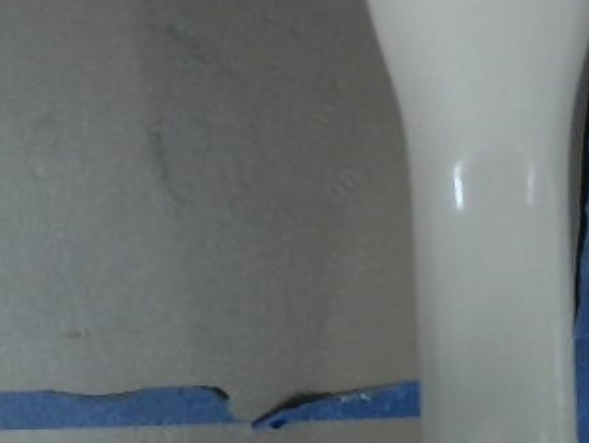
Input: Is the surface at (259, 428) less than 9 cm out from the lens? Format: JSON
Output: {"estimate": false}
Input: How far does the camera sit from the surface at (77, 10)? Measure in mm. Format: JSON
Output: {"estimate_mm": 180}
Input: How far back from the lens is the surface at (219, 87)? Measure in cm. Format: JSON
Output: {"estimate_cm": 18.2}
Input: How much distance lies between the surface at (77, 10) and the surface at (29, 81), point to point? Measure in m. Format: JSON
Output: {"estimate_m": 0.017}
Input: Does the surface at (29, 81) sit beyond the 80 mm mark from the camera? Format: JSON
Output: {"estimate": true}
